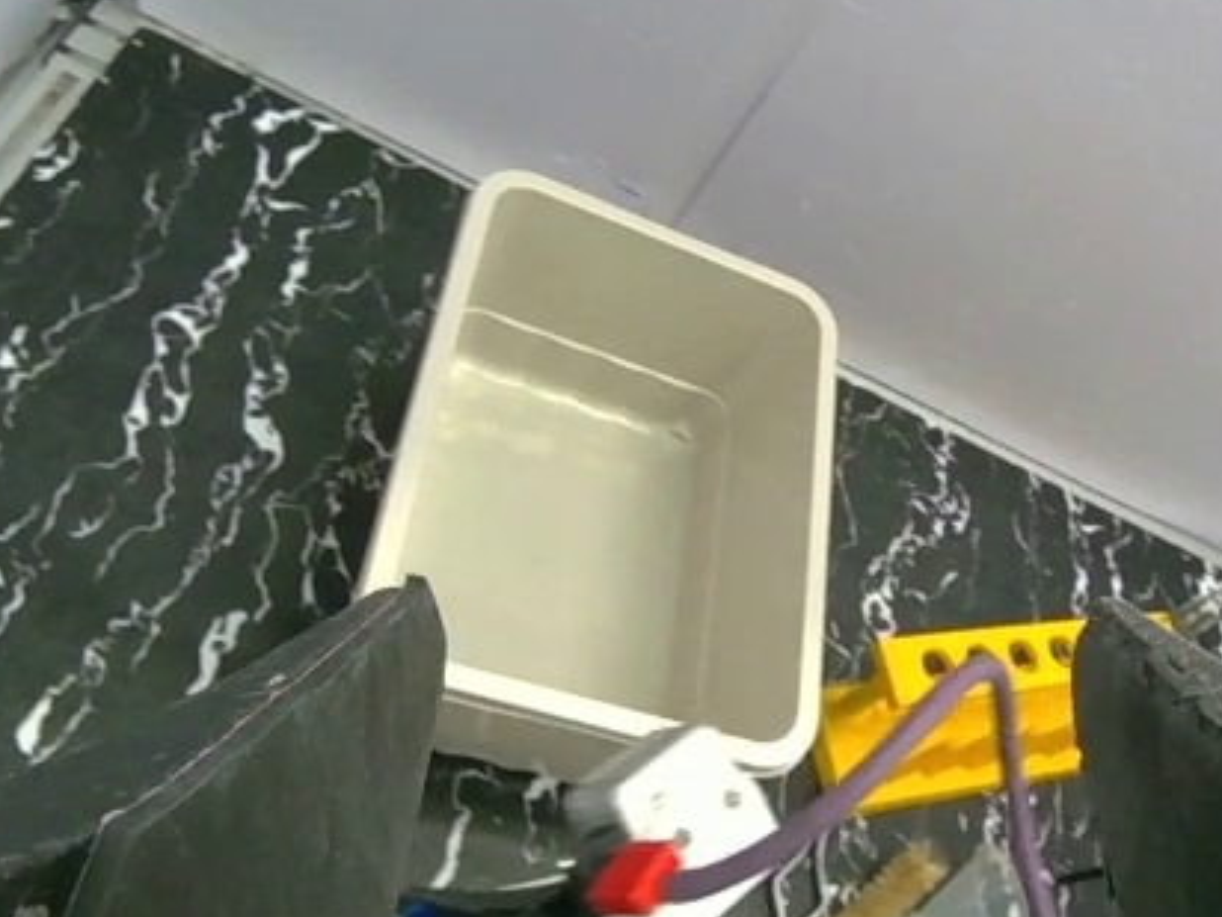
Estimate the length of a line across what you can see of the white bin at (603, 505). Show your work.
True size ≈ 21.0 cm
Edges: (403, 438), (822, 556)
Apparent size = √((822 − 403)² + (556 − 438)²) = 435 px
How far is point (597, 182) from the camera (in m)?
0.86
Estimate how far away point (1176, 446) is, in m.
0.97
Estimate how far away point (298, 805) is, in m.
0.11
